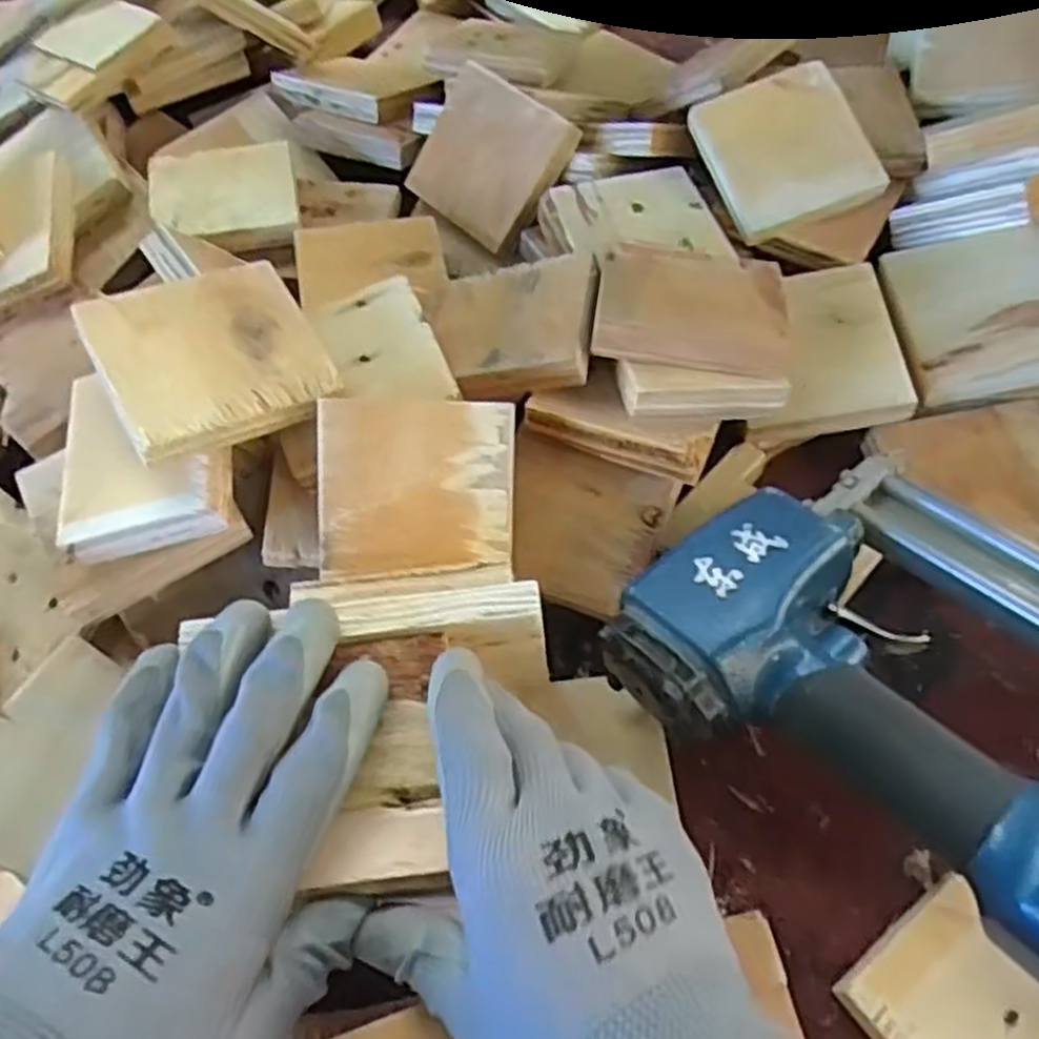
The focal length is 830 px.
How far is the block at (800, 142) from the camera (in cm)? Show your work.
Edge pixels: (713, 182), (858, 120)
Real span ≈ 8.9 cm
Apparent span = √((858 - 713)² + (182 - 120)²) = 158 px
Distance = focal length · real span / apparent span = 830 · 8.9 / 158 = 46.8 cm
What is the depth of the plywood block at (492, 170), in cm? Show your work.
Edge pixels: (524, 92), (438, 216)
Real span ≈ 9.4 cm
Apparent span = √((524 - 438)² + (216 - 92)²) = 151 px
Distance = focal length · real span / apparent span = 830 · 9.4 / 151 = 51.7 cm
